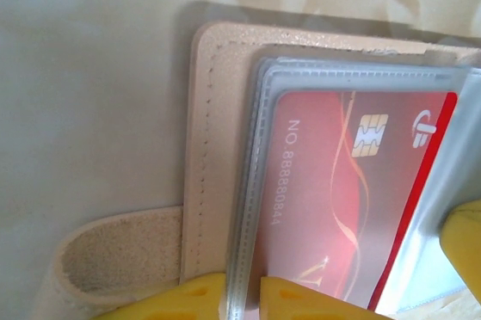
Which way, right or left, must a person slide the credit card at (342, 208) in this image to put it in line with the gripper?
left
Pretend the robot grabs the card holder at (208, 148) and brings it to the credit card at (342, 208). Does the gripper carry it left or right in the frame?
right
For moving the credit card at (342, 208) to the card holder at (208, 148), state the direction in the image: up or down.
up
